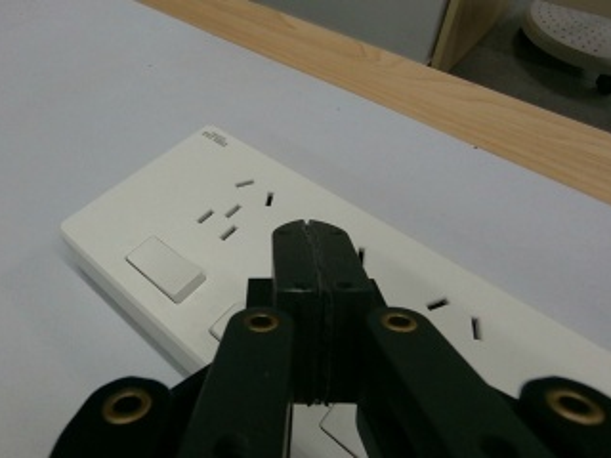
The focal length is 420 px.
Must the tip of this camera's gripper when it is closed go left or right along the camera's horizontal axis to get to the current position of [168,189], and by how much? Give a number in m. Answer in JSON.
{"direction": "left", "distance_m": 0.056}

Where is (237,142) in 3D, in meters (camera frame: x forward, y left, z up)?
(0.190, 0.032, 0.040)

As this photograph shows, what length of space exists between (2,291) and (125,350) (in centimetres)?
6.2

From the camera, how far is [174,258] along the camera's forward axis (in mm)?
146

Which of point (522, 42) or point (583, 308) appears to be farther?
point (522, 42)

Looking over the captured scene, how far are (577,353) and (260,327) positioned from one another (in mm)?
115

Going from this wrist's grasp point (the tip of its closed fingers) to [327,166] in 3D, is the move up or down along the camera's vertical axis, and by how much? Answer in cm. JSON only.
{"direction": "up", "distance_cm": 3.9}

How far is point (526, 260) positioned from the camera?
18.9 centimetres

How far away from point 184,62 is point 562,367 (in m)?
0.270

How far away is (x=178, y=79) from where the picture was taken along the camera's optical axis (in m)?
0.266

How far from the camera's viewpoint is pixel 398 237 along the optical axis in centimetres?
16.0

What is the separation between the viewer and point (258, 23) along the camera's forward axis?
36.1 centimetres

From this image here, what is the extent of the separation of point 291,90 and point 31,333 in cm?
19.5

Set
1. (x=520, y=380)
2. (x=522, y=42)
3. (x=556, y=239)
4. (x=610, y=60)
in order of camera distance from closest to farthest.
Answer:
(x=520, y=380) → (x=556, y=239) → (x=610, y=60) → (x=522, y=42)

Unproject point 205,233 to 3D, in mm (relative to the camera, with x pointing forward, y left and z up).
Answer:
(156, 38, -2)

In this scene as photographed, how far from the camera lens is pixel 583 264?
190 mm

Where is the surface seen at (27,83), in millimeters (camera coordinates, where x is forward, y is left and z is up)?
(257, 183, 96)

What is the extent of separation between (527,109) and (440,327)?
0.225 m

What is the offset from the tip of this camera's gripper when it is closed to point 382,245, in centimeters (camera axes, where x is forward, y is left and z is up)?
(4.4, -2.9, 0.0)

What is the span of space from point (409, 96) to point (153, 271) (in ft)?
0.758

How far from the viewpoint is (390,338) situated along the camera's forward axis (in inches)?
2.53

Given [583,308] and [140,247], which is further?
[583,308]

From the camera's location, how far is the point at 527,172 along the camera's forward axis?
0.224m

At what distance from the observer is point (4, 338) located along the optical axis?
0.489ft

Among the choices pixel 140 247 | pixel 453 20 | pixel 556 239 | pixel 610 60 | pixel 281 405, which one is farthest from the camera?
pixel 610 60

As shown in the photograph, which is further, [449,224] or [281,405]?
[449,224]

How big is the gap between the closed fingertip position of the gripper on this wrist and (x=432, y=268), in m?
0.061
